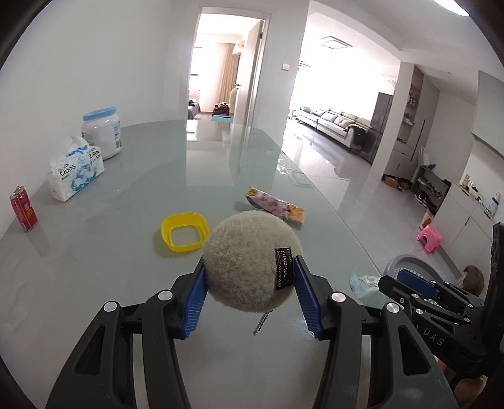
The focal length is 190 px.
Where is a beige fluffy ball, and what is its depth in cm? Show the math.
Pixel: (238, 250)
Edge pixels: (237, 309), (262, 211)
Size in the image = sqrt((262 - 237)^2 + (309 - 211)^2) = 101 px
Real size ≈ 6.1 cm
Depth = focal length * real size / size in the image = 190 * 6.1 / 101 = 11.5 cm
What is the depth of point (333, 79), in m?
4.72
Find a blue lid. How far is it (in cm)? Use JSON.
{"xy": [104, 112], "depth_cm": 40.2}
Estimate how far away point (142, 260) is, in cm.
23.9
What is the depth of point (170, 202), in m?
0.36
